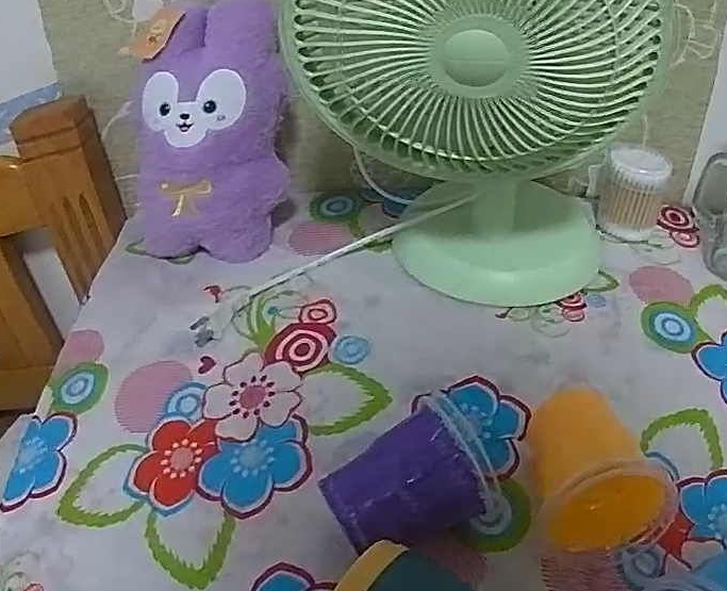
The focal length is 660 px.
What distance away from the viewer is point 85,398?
460 mm

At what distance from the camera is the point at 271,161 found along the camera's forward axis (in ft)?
1.78

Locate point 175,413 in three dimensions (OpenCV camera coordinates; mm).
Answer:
(-132, 77, 440)

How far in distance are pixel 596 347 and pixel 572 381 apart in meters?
0.04

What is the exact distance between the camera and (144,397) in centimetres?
45.4

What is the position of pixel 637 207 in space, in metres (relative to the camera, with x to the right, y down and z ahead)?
(0.235, -0.089, 0.544)

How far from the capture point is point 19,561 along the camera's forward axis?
0.36m

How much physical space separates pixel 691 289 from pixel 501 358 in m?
0.20

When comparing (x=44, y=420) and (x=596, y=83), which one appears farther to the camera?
(x=44, y=420)

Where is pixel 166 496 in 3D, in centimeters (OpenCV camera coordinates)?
(-12.7, 12.0, 38.7)

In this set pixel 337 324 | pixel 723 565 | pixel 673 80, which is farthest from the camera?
pixel 673 80

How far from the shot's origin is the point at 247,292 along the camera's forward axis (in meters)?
0.53

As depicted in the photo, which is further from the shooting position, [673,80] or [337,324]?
[673,80]

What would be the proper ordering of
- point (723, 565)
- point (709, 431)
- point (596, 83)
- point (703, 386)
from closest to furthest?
point (723, 565) → point (596, 83) → point (709, 431) → point (703, 386)

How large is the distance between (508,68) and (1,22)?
0.48m

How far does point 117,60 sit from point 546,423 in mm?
491

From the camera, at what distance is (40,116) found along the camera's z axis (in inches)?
21.08

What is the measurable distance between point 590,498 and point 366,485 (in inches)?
4.50

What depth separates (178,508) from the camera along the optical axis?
0.38 metres

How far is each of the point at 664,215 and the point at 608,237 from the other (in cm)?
8.6

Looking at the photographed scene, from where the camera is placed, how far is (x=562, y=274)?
50.7 centimetres

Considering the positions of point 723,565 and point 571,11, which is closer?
point 723,565

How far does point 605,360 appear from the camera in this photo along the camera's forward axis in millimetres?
448
